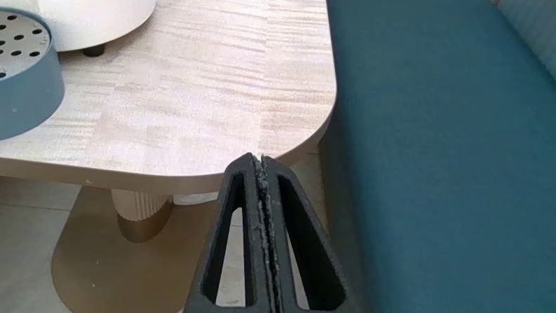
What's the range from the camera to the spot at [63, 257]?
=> 41.3 inches
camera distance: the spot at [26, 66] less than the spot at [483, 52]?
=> yes
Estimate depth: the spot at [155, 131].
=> 13.7 inches
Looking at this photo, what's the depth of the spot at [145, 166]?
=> 12.5 inches
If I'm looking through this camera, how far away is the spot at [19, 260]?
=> 40.2 inches
